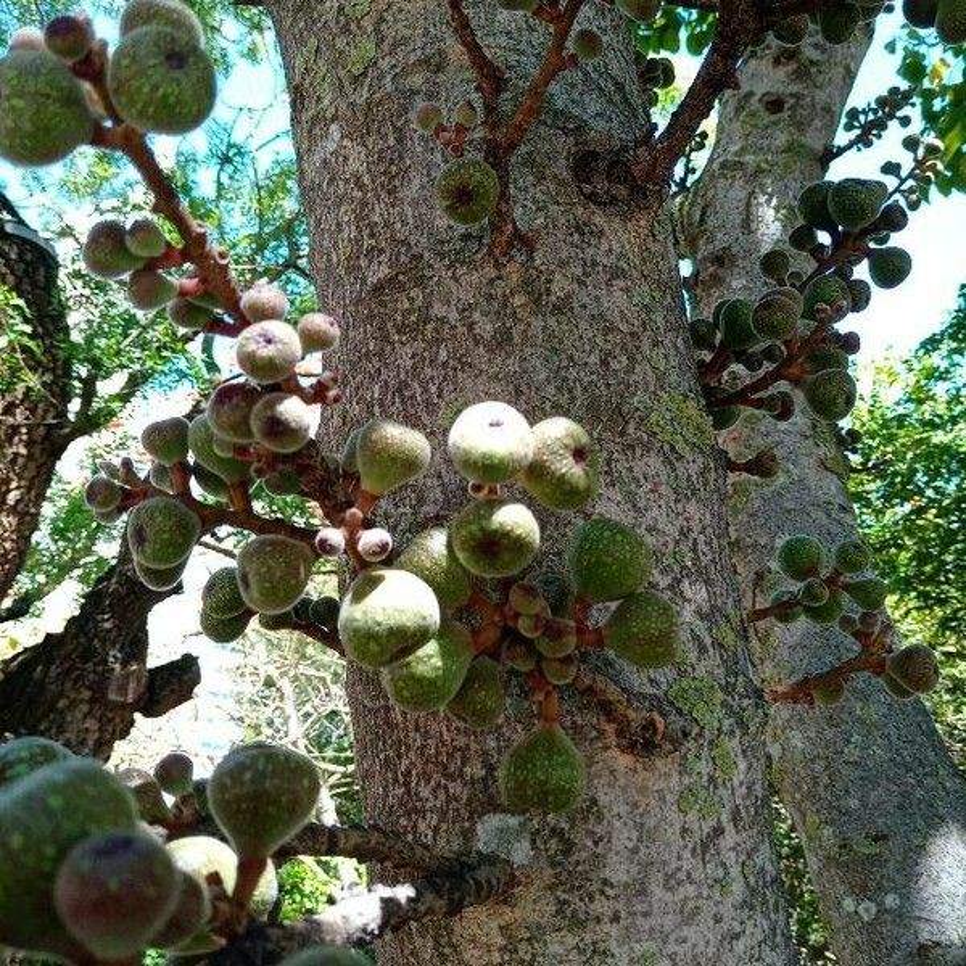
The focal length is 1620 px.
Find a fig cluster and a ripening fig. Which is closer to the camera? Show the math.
Fig cluster: pixel (804, 308), depth ≈ 86.5 cm
Ripening fig: pixel (116, 892), depth ≈ 43.3 cm
Comparison: 43.3 < 86.5
Answer: ripening fig
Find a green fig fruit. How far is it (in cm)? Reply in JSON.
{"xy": [263, 797], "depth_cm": 51.3}
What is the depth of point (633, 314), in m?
0.75
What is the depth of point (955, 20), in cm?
79.9
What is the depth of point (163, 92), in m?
0.56
